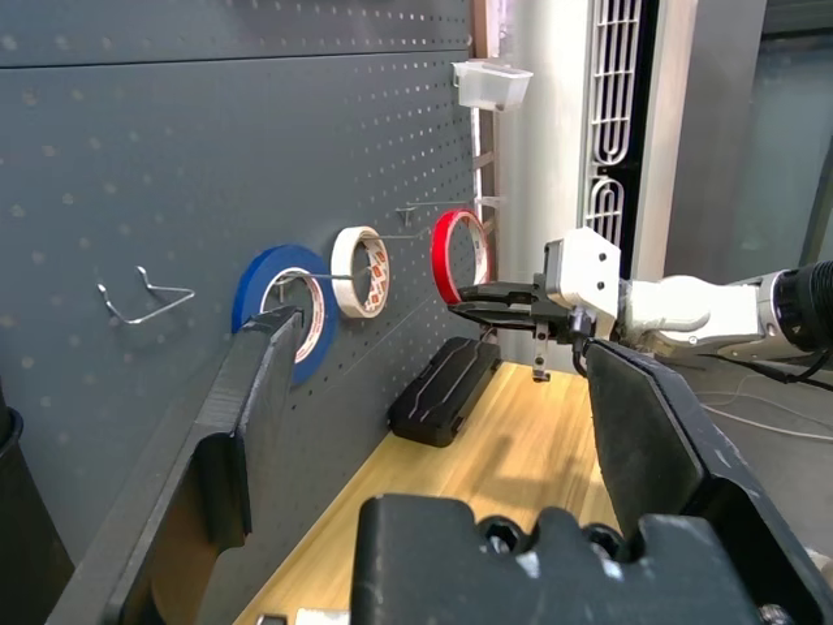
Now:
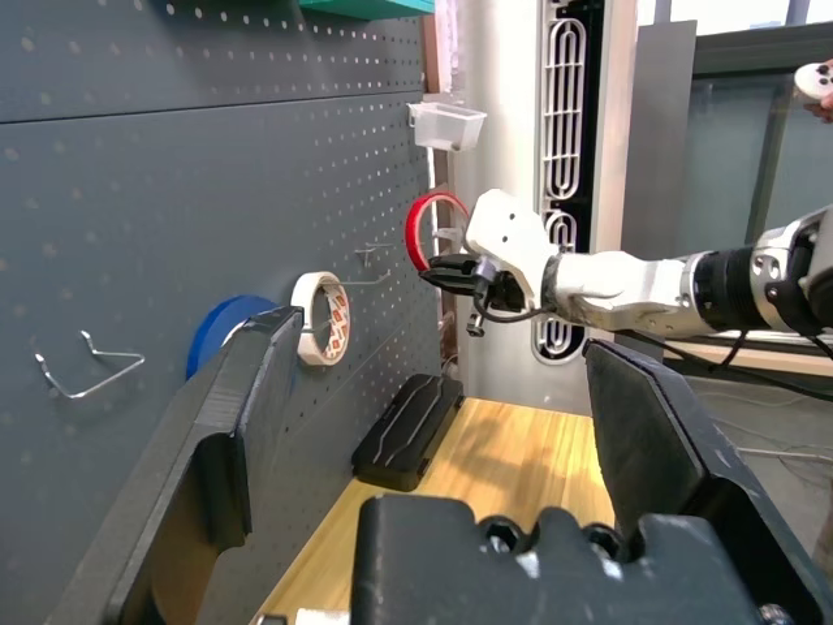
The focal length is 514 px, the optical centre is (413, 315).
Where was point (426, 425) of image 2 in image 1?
[461, 385]
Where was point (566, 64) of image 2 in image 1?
[620, 21]
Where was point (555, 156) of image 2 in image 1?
[603, 120]
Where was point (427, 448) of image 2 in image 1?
[462, 407]
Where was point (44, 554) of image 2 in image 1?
[106, 467]
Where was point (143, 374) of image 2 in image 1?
[193, 312]
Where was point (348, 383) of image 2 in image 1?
[386, 339]
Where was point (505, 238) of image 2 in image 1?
moved
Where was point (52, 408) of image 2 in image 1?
[112, 335]
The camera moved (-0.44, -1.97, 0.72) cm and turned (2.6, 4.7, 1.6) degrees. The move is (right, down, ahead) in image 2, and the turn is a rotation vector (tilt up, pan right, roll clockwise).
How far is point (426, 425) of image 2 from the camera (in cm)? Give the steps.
Match in image 1: (461, 385)
Lens distortion: small
Without the rotation = (461, 385) rotated by (-2.6, -4.7, -1.6) degrees = (421, 408)
Disparity in y = 408 - 425 = -17 px
Pixels from centre = 408 - 315 = 93 px
Depth = (focal length · move down - pixels from centre · move ahead) / disparity = (514 · (-1.97) - 93 · 0.72) / (-17) = (-1012.58 - 66.96) / (-17) = -1079.54 / (-17) = 63.5 cm
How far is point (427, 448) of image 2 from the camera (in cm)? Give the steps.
Match in image 1: (462, 407)
Lens distortion: small
Without the rotation = (462, 407) rotated by (-2.6, -4.7, -1.6) degrees = (423, 430)
Disparity in y = 430 - 448 = -18 px
Pixels from centre = 430 - 315 = 115 px
Depth = (focal length · move down - pixels from centre · move ahead) / disparity = (514 · (-1.97) - 115 · 0.72) / (-18) = (-1012.58 - 82.8) / (-18) = -1095.38 / (-18) = 60.9 cm
